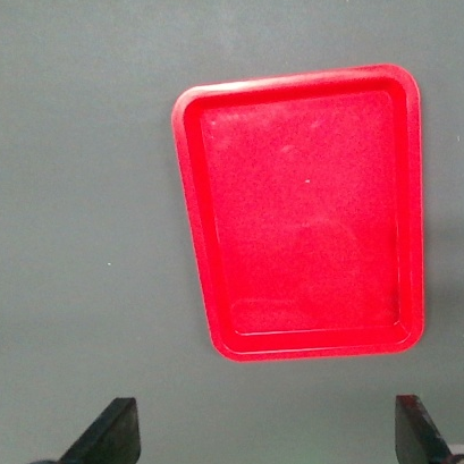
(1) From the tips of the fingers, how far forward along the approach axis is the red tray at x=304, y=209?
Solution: 36.6 centimeters
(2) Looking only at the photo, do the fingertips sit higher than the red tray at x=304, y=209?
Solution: no
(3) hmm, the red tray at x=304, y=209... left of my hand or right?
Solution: right
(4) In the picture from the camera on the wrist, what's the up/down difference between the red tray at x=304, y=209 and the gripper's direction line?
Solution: up by 8.9 centimeters
